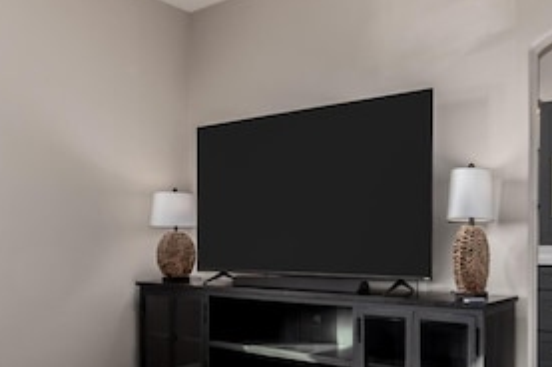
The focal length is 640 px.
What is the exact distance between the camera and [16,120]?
11.9ft

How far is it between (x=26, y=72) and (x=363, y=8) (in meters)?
1.96

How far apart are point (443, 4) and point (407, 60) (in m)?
0.34

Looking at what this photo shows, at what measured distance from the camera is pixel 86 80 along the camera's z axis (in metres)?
4.01

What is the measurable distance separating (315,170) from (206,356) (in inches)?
50.2

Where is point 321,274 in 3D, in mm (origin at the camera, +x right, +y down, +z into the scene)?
(256, 508, 3492)

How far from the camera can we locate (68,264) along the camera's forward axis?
3.81 meters

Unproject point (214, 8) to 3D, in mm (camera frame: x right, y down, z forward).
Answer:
(-427, -1200, 4577)

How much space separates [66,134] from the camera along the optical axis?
387cm

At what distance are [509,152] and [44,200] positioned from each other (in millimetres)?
2572

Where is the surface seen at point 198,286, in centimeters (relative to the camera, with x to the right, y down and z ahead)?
(-48, 64, 391)

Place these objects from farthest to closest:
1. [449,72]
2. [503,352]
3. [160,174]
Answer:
[160,174], [449,72], [503,352]

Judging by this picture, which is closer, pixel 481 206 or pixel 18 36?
pixel 481 206

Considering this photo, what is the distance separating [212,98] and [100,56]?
80 cm

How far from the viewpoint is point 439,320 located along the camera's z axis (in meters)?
2.85

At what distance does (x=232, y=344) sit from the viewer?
366cm

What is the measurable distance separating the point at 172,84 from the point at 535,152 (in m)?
2.52

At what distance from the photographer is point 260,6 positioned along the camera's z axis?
169 inches

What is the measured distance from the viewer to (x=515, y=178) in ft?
10.3

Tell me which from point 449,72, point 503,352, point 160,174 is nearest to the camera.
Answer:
point 503,352

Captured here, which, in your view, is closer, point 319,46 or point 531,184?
point 531,184

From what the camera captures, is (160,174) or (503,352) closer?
(503,352)

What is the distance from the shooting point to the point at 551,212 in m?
4.79
